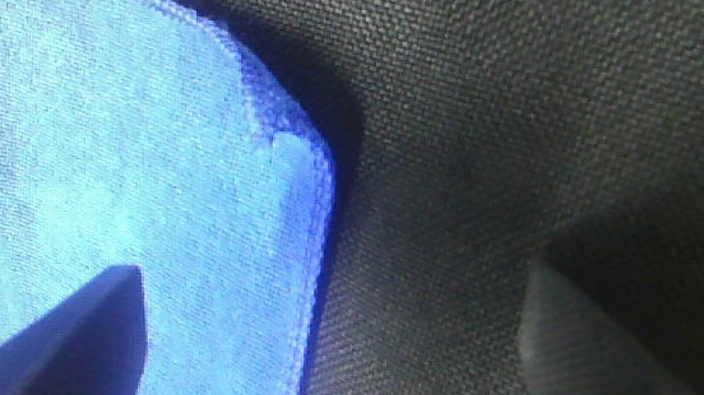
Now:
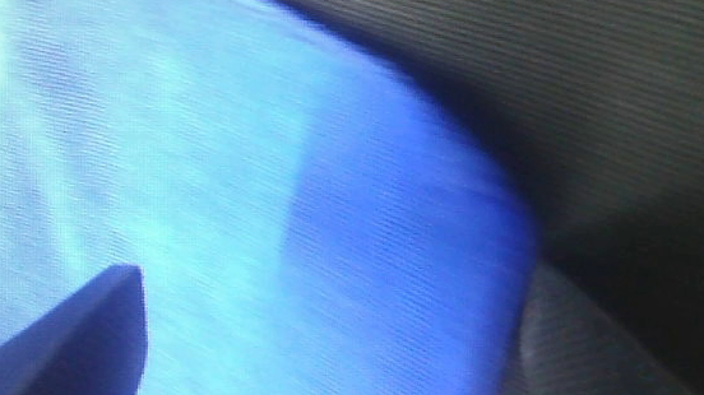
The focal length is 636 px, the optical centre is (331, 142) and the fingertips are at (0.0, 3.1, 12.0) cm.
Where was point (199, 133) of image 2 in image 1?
[83, 101]
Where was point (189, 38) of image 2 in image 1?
[69, 15]
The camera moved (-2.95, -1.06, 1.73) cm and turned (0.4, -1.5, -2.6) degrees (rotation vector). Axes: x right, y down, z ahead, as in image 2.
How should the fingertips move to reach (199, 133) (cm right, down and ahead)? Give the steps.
Same point in image 1: (83, 101)
Lens distortion: small
With the camera's turn undone = (83, 101) rotated by (-0.4, 1.5, 2.6) degrees = (104, 95)
Parallax in x = 104 - 199 = -95 px
Pixels from centre = 104 - 331 = -227 px
Depth = (focal length × move right - pixels from centre × move ahead) / parallax = (636 × (-2.95) - (-227) × 1.73) / (-95) = (-1876.2 - (-392.71)) / (-95) = -1483.49 / (-95) = 15.6 cm
Right of the camera = (x - centre x) × depth / focal length = (199 - 331) × 15.6 / 636 = -3.2 cm
Down from the camera = (y - centre y) × depth / focal length = (133 - 142) × 15.6 / 636 = -0.2 cm
Offset = (right, down, depth) - fingertips = (-3.2, -0.2, 15.6) - (0.0, 3.1, 12.0) = (-3.2, -3.3, 3.6) cm
If I closed now, would that point be between the fingertips? no
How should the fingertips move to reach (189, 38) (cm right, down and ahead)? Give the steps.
Same point in image 1: (69, 15)
Lens distortion: small
With the camera's turn undone = (69, 15) rotated by (-0.4, 1.5, 2.6) degrees = (94, 10)
Parallax in x = 94 - 189 = -95 px
Pixels from centre = 94 - 331 = -237 px
Depth = (focal length × move right - pixels from centre × move ahead) / parallax = (636 × (-2.95) - (-237) × 1.73) / (-95) = (-1876.2 - (-410.01)) / (-95) = -1466.19 / (-95) = 15.4 cm
Right of the camera = (x - centre x) × depth / focal length = (189 - 331) × 15.4 / 636 = -3.4 cm
Down from the camera = (y - centre y) × depth / focal length = (38 - 142) × 15.4 / 636 = -2.5 cm
Offset = (right, down, depth) - fingertips = (-3.4, -2.5, 15.4) - (0.0, 3.1, 12.0) = (-3.4, -5.6, 3.4) cm
If I closed now, would that point be between the fingertips? no
